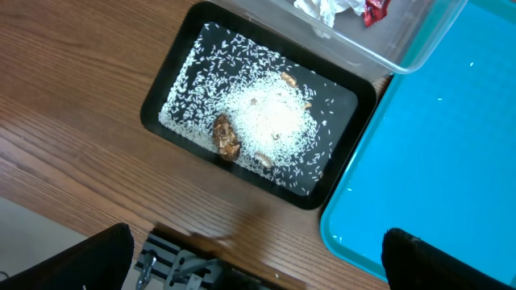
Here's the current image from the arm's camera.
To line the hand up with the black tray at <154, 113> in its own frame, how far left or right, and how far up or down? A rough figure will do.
The sideways and vertical offset from the gripper's axis to the black tray at <154, 113> is 15 cm left and 5 cm down.
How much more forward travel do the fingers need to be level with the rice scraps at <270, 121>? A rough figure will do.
Around 28 cm to go.
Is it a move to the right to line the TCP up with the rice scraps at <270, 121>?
Yes
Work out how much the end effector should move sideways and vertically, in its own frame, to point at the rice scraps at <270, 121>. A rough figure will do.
Move the gripper 2 cm right and 6 cm down.
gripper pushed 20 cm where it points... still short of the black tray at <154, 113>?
Yes
